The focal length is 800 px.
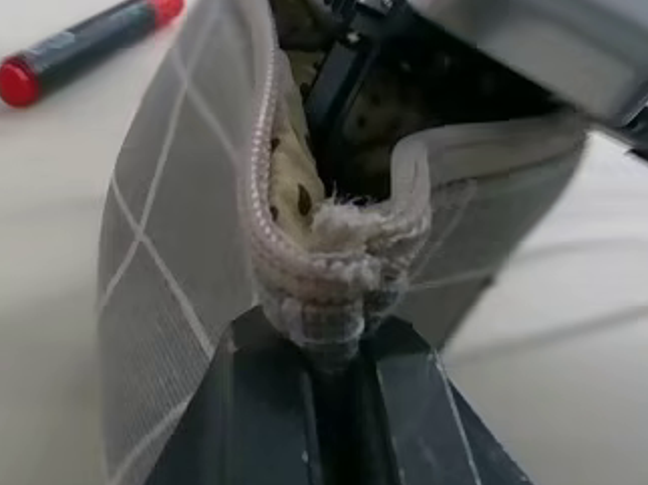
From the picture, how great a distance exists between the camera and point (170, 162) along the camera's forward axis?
140mm

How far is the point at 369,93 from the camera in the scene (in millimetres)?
143

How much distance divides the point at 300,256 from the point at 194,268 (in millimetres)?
59

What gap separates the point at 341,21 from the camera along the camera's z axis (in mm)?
149

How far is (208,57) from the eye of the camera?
0.13 meters

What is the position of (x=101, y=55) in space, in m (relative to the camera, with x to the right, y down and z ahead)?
(-0.103, -0.086, 0.361)

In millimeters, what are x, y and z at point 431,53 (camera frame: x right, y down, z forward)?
(18, -32, 138)

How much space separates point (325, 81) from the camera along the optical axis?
5.68 inches

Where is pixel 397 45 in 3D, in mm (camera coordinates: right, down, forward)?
(12, -34, 139)

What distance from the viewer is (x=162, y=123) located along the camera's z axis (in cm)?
14.3

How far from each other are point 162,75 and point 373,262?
0.284 ft

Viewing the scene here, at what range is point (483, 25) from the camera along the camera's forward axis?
11.9 centimetres

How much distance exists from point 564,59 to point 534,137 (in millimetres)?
13

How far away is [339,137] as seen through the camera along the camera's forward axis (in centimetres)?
14.5

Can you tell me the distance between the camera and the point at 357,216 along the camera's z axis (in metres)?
0.07
